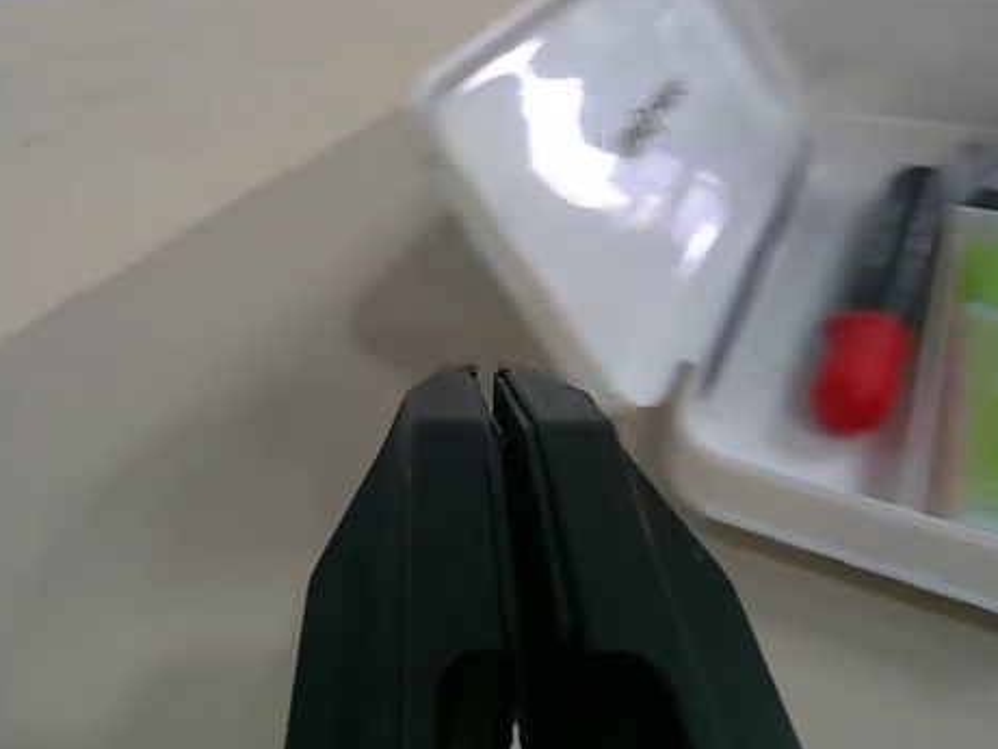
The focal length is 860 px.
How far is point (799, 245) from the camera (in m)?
0.248
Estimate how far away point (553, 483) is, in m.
0.069
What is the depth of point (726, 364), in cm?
21.0
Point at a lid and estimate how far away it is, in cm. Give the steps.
Location: (618, 130)
Edges: (531, 0), (733, 302)
Span in pixels = √((733 − 531)² + (302 − 0)²) = 363 px
Actual span ≈ 9.3 cm
Distance = focal length × actual span ÷ span in pixels = 860 × 9.3 ÷ 363 = 22.0 cm
